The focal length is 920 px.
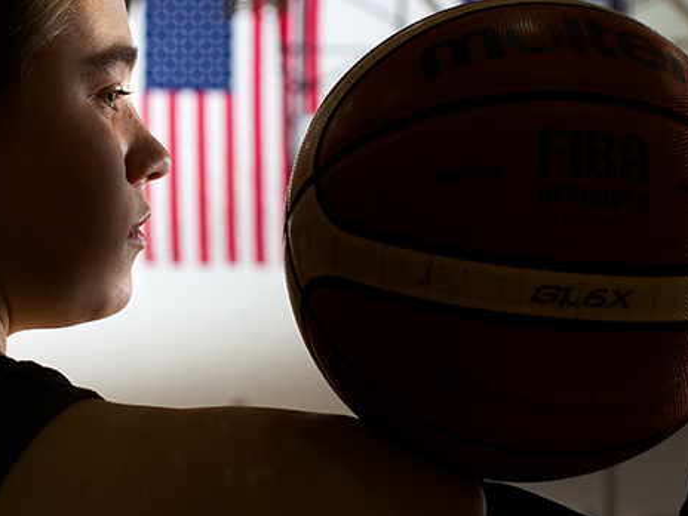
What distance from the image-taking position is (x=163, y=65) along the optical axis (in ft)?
14.0

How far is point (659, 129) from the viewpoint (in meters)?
0.65

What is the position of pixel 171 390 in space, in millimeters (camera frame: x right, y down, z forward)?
(-806, 620, 4218)

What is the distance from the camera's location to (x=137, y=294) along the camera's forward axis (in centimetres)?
425

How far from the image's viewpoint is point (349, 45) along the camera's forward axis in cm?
454

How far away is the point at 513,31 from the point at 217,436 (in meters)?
0.36

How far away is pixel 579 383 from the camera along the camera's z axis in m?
0.63

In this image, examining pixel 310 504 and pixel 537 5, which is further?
pixel 537 5

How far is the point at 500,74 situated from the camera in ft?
2.13

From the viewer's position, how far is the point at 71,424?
0.52 metres

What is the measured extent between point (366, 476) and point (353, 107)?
0.90ft

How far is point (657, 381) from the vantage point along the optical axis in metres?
0.65

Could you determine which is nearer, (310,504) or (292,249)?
(310,504)

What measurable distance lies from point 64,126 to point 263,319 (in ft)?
12.3

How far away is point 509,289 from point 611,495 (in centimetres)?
393

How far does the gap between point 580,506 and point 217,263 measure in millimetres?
2015

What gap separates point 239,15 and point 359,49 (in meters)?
0.60

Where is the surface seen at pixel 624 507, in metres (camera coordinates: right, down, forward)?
(1.29, 1.16, 4.39)

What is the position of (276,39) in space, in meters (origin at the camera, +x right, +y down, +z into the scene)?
(-0.33, -1.03, 4.43)

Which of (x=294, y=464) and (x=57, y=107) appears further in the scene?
(x=57, y=107)

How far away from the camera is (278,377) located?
14.2 feet
